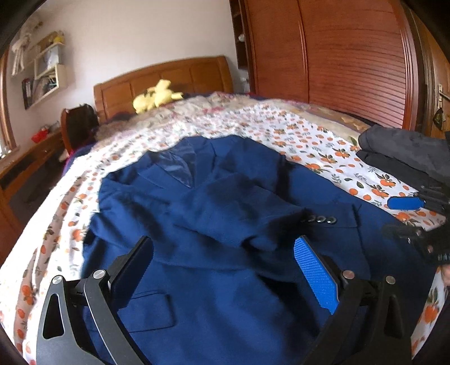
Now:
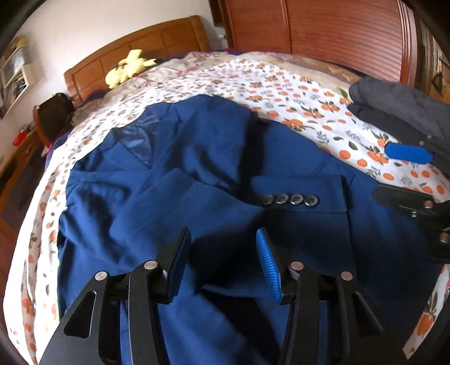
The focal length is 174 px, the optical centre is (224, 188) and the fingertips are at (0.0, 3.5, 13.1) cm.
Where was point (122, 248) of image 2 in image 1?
[172, 246]
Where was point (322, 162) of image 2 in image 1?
[337, 195]
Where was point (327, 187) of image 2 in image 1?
[342, 211]
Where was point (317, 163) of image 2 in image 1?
[333, 196]
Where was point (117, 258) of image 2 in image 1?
[170, 255]
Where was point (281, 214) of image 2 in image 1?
[311, 228]
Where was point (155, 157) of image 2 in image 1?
[196, 182]
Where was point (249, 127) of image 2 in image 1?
[280, 167]
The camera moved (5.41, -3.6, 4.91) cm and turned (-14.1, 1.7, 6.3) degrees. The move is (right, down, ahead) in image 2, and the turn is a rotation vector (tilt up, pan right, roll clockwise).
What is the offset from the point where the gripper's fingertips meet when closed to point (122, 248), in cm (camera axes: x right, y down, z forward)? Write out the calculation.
Match in image 1: (172, 246)
Lens distortion: too large to triangulate
Depth by eye ≈ 16.2 cm
Right of the camera ≈ -11.4 cm
Down from the camera ≈ 6.6 cm
Offset = (right, down, depth) - fingertips = (-11.4, 6.6, 16.2) - (0.0, 3.5, 13.1) = (-11.4, 3.1, 3.1) cm
Would closing now pinch that exact spot? no
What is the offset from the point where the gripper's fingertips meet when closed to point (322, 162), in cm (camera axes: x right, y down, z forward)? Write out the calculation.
Match in image 1: (337, 195)
Lens distortion: too large to triangulate
Depth by eye ≈ 19.9 cm
Right of the camera ≈ 12.8 cm
Down from the camera ≈ -3.5 cm
Offset = (right, down, depth) - fingertips = (12.8, -3.5, 19.9) - (0.0, 3.5, 13.1) = (12.8, -7.0, 6.8) cm
Would closing now pinch that exact spot? no
